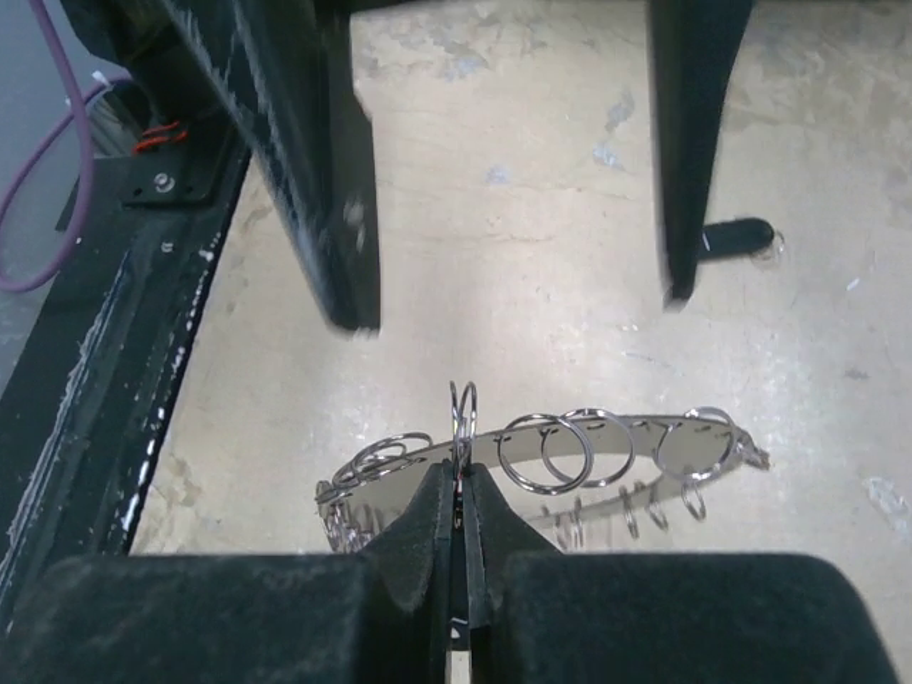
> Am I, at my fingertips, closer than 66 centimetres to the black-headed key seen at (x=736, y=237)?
yep
